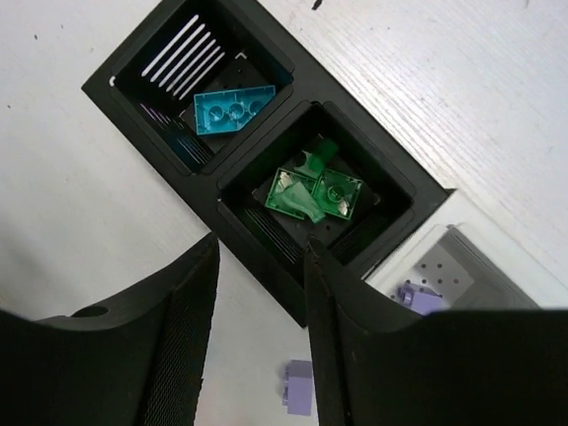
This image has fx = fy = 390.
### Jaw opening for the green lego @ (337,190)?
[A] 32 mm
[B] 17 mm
[A] 32 mm

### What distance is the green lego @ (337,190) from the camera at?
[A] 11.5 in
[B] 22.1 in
[A] 11.5 in

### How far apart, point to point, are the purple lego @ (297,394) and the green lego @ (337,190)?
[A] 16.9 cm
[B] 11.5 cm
[A] 16.9 cm

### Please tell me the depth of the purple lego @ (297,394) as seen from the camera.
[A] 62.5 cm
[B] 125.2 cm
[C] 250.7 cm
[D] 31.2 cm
[D] 31.2 cm

